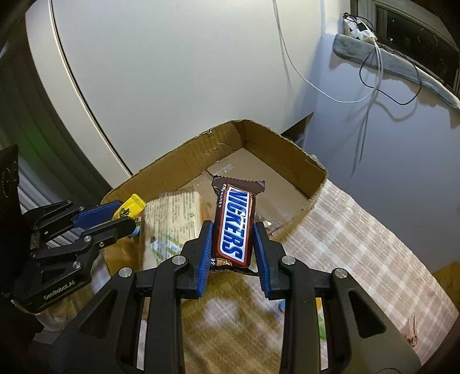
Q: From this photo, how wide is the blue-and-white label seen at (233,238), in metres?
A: About 0.015 m.
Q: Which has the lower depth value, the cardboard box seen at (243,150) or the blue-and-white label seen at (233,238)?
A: The blue-and-white label.
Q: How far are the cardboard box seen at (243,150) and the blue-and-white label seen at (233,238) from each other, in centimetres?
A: About 21.0 cm.
